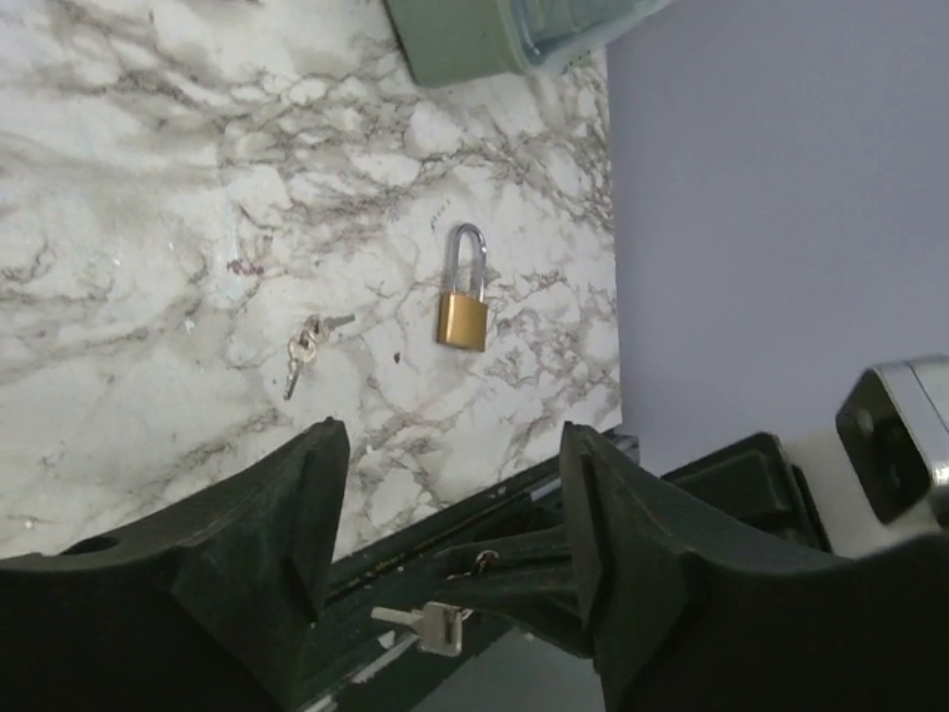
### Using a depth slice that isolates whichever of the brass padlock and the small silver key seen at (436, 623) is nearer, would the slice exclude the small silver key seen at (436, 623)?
no

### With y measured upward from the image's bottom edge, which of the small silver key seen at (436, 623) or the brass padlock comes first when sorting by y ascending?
the small silver key

